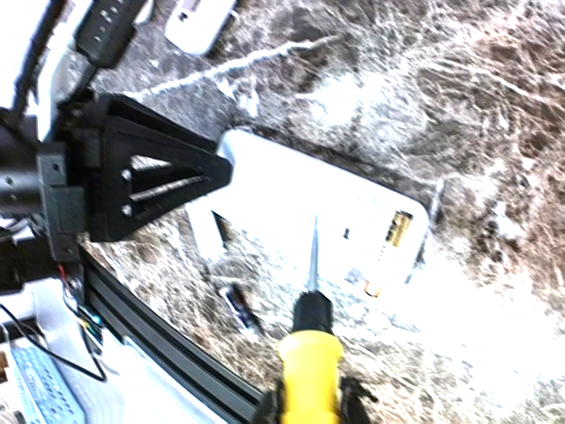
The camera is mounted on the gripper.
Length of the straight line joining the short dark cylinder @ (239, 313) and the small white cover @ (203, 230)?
2.5 in.
